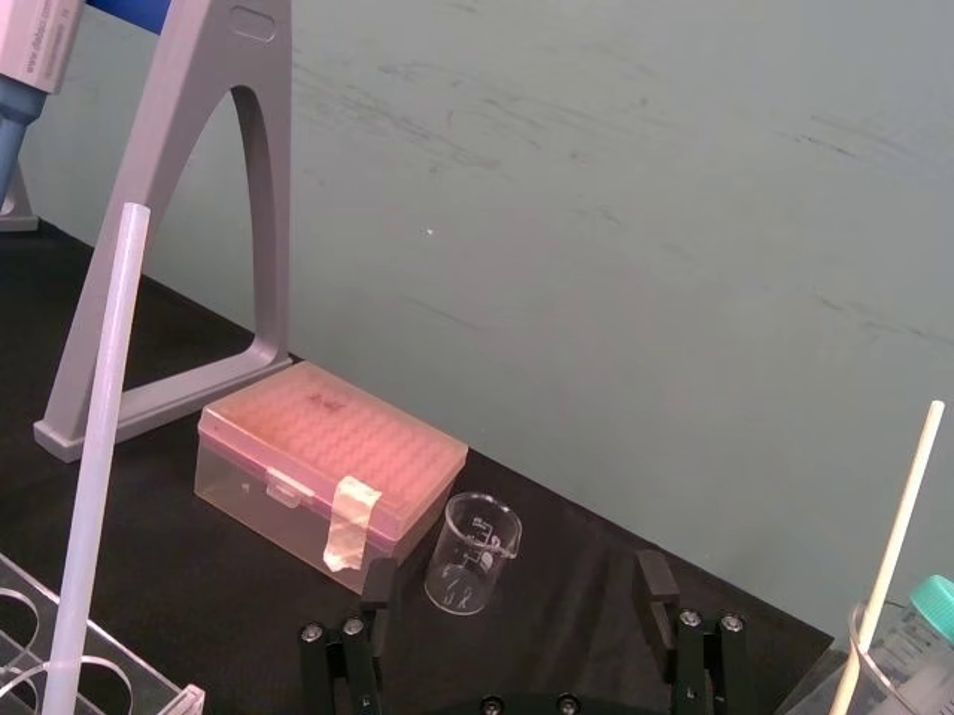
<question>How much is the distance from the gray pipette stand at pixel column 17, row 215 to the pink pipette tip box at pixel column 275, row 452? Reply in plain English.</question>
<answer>That's roughly 0.400 m.</answer>
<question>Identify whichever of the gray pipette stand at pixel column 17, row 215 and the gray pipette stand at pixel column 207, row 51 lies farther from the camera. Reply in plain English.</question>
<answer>The gray pipette stand at pixel column 17, row 215 is further away.</answer>
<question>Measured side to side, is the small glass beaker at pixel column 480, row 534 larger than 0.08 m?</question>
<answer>no</answer>
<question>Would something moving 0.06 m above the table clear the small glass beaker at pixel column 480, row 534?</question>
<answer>yes</answer>
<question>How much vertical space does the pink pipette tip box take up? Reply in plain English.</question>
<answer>Its top is 0.054 m up.</answer>
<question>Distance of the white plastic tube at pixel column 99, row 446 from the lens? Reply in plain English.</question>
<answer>Maybe 0.149 m.</answer>
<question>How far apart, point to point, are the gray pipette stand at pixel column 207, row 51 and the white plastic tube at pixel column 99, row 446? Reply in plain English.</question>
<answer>approx 0.198 m</answer>
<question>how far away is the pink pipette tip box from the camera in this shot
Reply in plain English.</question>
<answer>Maybe 0.275 m.</answer>
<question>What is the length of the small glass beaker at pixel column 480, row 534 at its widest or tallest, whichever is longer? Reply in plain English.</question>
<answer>I'd guess 0.061 m.</answer>
